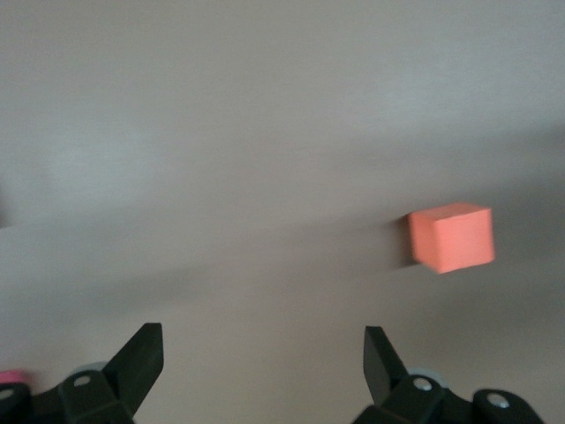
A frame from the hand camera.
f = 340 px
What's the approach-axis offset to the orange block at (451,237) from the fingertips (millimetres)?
206 millimetres.
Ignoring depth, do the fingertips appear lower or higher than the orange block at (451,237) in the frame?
Lower.
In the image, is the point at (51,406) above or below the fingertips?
Below.
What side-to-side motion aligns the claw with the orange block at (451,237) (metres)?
Right by 0.189 metres.
